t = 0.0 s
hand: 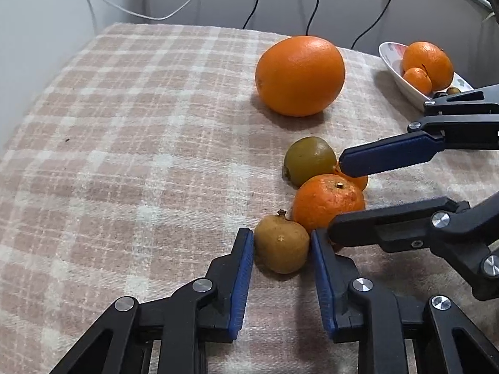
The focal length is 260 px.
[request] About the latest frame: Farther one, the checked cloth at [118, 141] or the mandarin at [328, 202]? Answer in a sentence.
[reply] The checked cloth is deeper.
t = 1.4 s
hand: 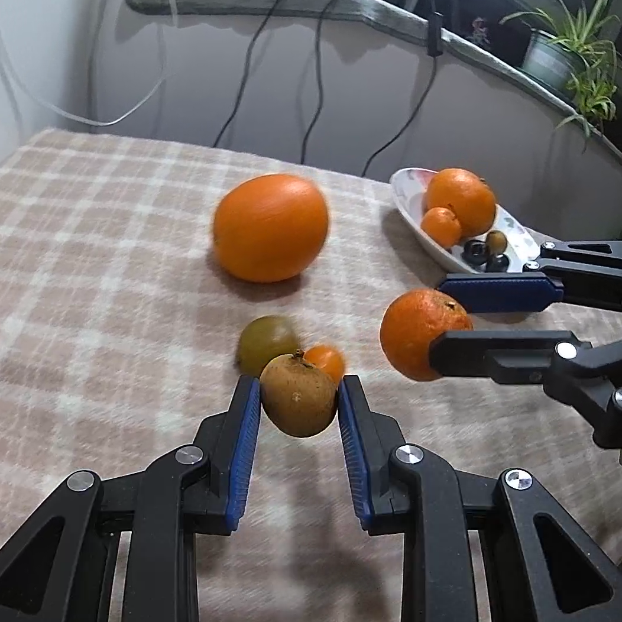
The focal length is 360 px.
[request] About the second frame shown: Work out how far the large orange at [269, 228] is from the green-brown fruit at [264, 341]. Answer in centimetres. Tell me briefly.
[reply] Best guess: 6.2cm.
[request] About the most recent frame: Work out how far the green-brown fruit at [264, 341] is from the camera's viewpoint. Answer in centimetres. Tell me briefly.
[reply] Maybe 17.0cm.
